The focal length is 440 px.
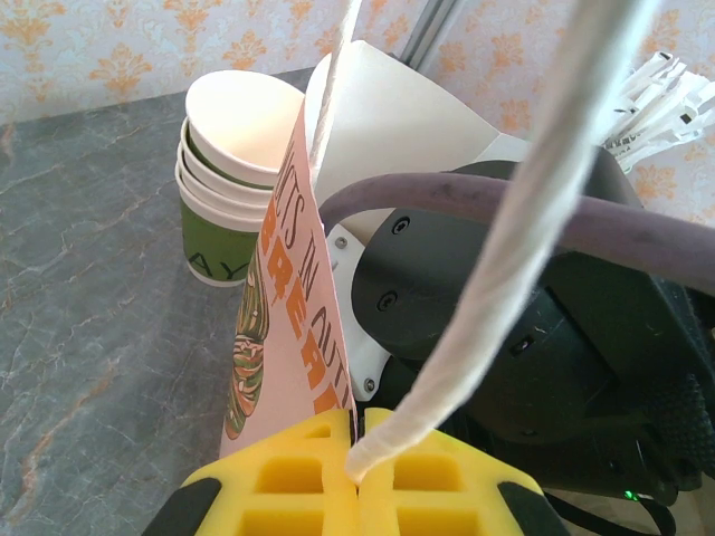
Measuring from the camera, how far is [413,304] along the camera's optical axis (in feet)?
0.385

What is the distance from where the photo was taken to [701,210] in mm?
577

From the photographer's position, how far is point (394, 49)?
718 millimetres

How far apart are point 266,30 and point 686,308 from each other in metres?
0.516

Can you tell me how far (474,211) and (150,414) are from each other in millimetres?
292

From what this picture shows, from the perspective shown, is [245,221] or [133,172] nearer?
[245,221]

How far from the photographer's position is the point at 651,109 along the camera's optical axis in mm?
407

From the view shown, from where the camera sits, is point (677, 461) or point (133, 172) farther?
point (133, 172)

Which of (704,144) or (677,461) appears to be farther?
(704,144)

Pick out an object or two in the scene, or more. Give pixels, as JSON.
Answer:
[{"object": "cord handle", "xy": [492, 290]}]

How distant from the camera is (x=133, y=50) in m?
0.409

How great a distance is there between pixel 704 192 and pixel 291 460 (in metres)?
0.693

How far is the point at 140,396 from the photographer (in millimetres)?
306

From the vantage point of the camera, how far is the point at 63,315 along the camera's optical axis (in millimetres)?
315

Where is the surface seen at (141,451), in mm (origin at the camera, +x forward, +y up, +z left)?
(289, -121, 140)

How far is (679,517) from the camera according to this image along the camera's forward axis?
0.121 m

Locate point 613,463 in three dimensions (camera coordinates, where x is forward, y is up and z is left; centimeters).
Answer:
(12.9, -5.8, -7.8)

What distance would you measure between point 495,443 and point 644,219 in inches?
4.02
